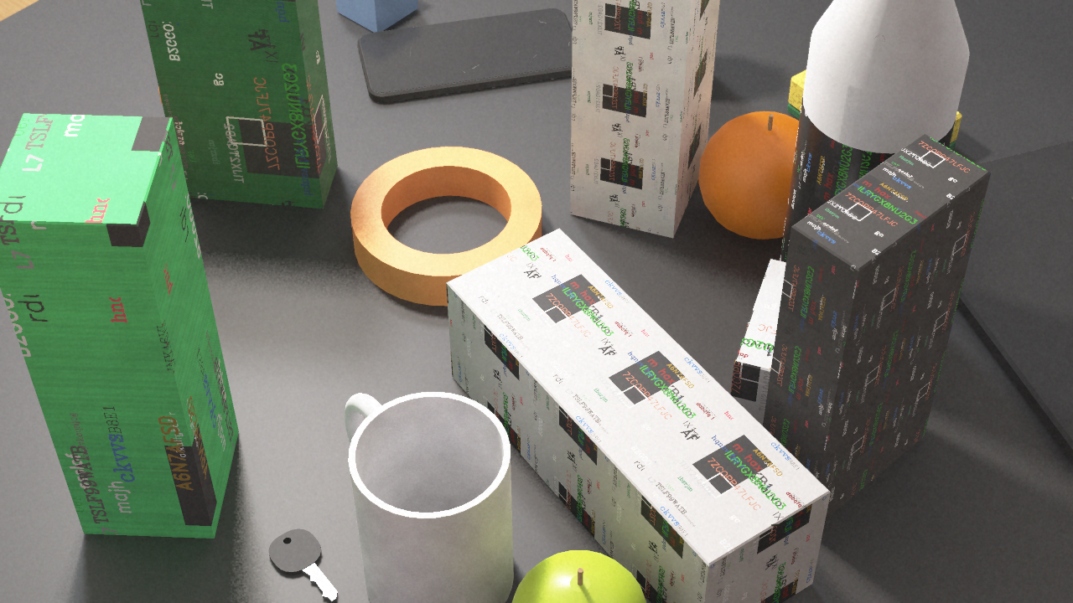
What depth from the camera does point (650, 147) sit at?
3.055 feet

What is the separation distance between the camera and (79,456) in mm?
782

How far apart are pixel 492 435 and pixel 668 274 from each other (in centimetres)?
22.9

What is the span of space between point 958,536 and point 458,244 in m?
0.33

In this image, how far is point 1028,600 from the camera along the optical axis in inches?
31.36

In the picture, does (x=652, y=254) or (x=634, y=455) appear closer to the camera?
(x=634, y=455)

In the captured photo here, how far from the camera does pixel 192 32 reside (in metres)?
0.91

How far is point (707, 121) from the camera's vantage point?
0.99m

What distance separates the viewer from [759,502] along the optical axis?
0.75 meters

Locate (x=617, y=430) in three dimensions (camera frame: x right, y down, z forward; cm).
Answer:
(3.8, 6.1, 77.6)

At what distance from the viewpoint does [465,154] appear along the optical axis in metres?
0.99

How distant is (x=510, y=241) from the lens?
0.94 meters

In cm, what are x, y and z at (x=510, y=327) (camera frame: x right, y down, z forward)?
(-1.3, 1.3, 82.3)

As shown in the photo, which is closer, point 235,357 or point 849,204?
point 849,204

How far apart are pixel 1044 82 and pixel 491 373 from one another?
45.9cm

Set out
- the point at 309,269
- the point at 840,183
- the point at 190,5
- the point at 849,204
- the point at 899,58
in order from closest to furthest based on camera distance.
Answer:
1. the point at 849,204
2. the point at 899,58
3. the point at 840,183
4. the point at 190,5
5. the point at 309,269

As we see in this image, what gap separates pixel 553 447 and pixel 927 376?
0.19 m
